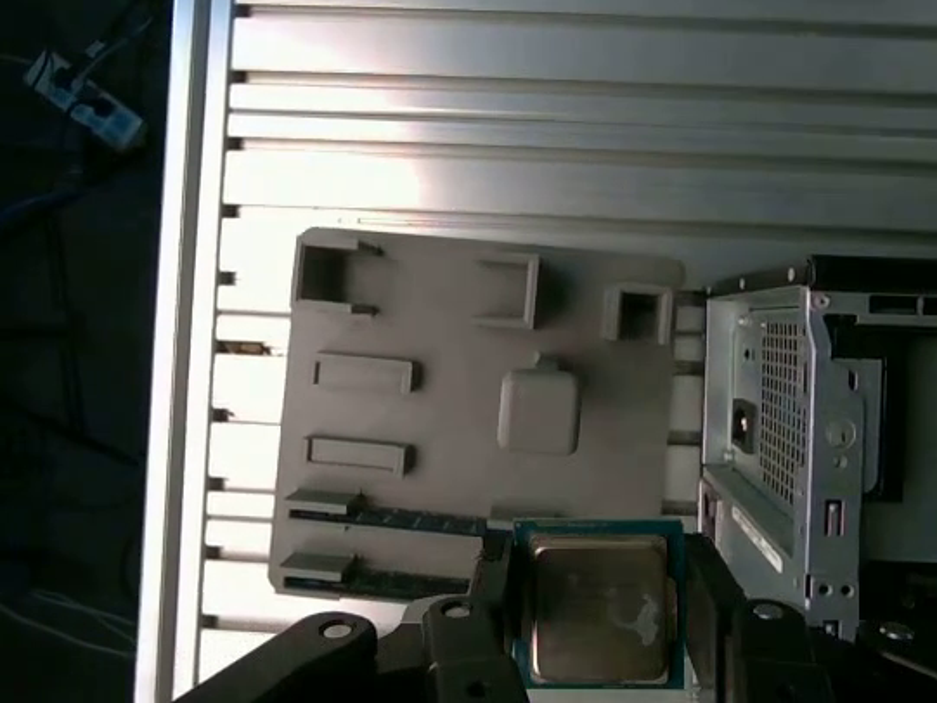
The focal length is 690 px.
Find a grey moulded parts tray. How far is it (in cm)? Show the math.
Position in the image: (475, 383)
Edges: (284, 407), (667, 439)
Apparent size = sqrt((667 - 284)^2 + (439 - 407)^2) = 384 px
Real size: about 21.7 cm
Distance = focal length * real size / apparent size = 690 * 21.7 / 384 = 39.0 cm
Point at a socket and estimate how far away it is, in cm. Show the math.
Position in the image: (97, 113)
Edges: (33, 62), (139, 143)
Apparent size = sqrt((139 - 33)^2 + (143 - 62)^2) = 133 px
Real size: about 25.2 cm
Distance = focal length * real size / apparent size = 690 * 25.2 / 133 = 130.7 cm
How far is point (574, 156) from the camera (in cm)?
39.6
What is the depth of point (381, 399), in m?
0.386
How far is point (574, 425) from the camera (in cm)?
24.7
